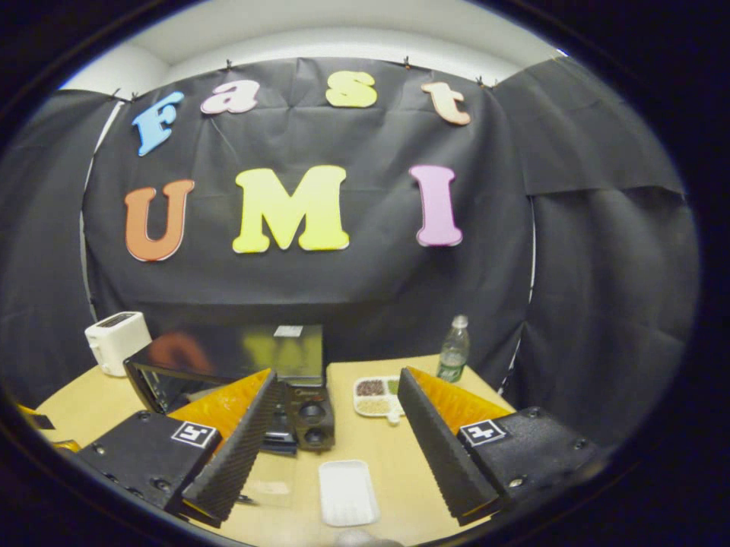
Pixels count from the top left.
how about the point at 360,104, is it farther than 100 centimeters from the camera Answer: No.
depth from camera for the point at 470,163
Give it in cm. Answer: Approximately 72.9 centimeters.
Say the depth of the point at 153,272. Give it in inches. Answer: Approximately 22.6 inches.
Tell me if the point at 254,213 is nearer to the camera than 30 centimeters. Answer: No.
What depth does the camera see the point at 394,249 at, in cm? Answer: Approximately 71.8 centimeters.
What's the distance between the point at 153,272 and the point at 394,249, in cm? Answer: Approximately 78.5 centimeters.
